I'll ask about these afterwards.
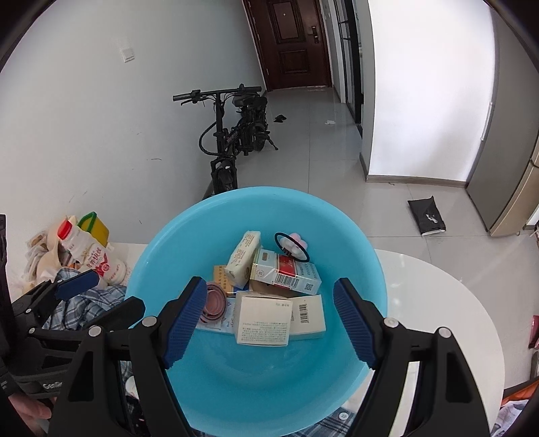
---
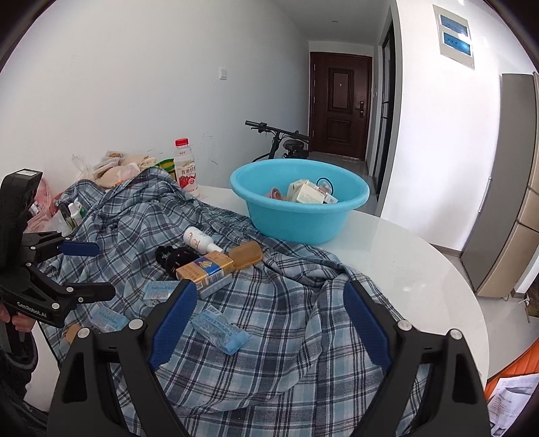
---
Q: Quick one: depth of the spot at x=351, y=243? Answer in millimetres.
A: 430 mm.
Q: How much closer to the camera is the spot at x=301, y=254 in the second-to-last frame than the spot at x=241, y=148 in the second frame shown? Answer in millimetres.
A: 1446 mm.
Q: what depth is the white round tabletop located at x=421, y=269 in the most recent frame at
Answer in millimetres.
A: 351 mm.
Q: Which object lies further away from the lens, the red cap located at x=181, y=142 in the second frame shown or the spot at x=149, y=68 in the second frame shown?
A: The spot at x=149, y=68 in the second frame shown.
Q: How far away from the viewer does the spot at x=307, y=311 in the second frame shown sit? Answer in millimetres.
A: 282 mm.
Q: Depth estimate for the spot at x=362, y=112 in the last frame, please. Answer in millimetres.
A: 3232 mm.
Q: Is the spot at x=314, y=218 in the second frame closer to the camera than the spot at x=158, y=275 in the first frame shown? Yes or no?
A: No.
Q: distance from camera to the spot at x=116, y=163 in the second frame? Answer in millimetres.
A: 619 mm.
